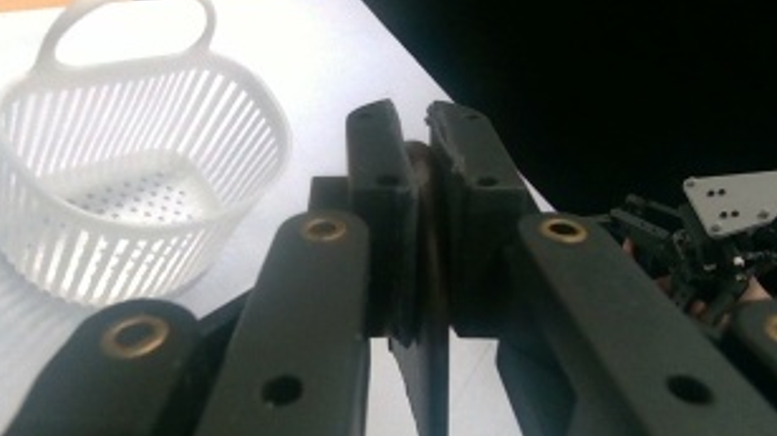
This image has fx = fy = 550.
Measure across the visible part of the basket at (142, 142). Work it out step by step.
Real size ≈ 14.7 cm
Edges: (28, 279), (207, 45)
Size in pixels = √((207 − 28)² + (279 − 45)²) = 295 px
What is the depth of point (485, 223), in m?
0.087
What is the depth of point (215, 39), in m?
0.462
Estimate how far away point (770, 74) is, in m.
1.011
